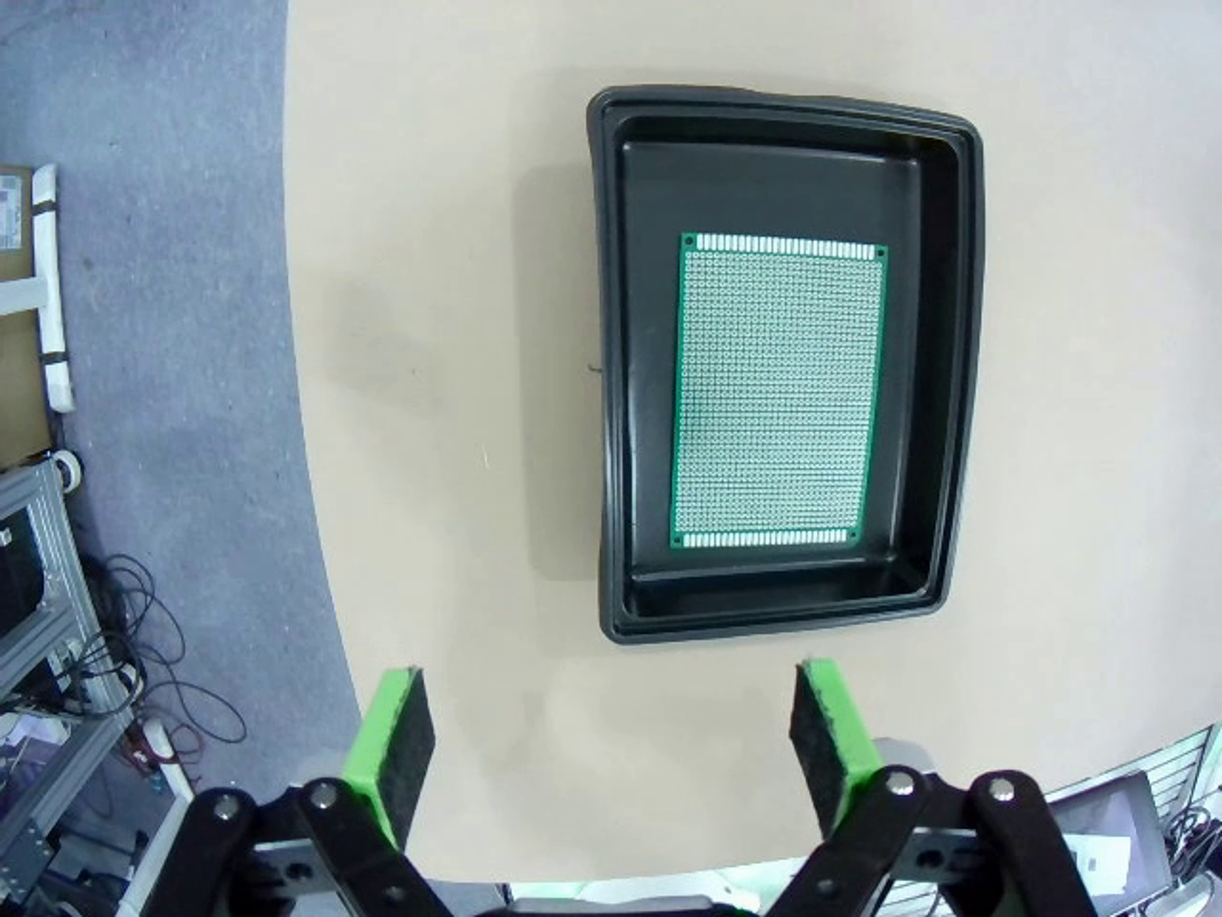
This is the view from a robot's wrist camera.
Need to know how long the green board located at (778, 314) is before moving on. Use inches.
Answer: 4.7 inches
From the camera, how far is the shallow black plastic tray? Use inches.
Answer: 8.8 inches
